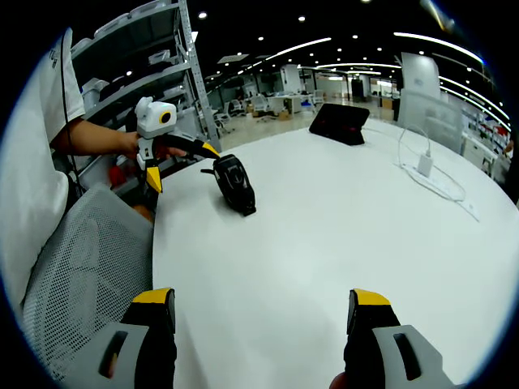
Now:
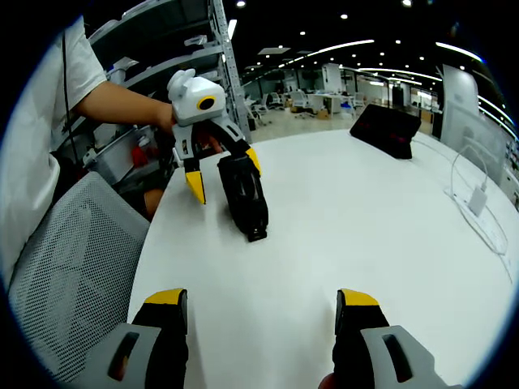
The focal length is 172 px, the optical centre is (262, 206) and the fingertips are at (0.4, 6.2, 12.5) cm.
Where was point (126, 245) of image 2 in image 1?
[136, 245]
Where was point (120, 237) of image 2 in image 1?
[129, 239]
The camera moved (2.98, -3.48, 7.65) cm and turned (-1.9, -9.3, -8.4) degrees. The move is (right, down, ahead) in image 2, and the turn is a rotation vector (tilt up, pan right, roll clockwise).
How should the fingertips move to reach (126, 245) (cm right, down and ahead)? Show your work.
Same point in image 1: (136, 245)
Lens distortion: too large to triangulate
Depth ≈ 22.0 cm
Right of the camera ≈ -23.1 cm
Down from the camera ≈ 6.6 cm
Offset = (right, down, depth) - fingertips = (-23.1, 6.6, 22.0) - (0.4, 6.2, 12.5) = (-23.5, 0.4, 9.5) cm
Would closing now pinch that exact spot? no
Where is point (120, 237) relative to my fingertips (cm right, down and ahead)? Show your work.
Same point in image 1: (129, 239)
Lens distortion: too large to triangulate
Depth ≈ 21.6 cm
Right of the camera ≈ -24.1 cm
Down from the camera ≈ 5.4 cm
Offset = (right, down, depth) - fingertips = (-24.1, 5.4, 21.6) - (0.4, 6.2, 12.5) = (-24.5, -0.8, 9.1) cm
Would closing now pinch that exact spot? no
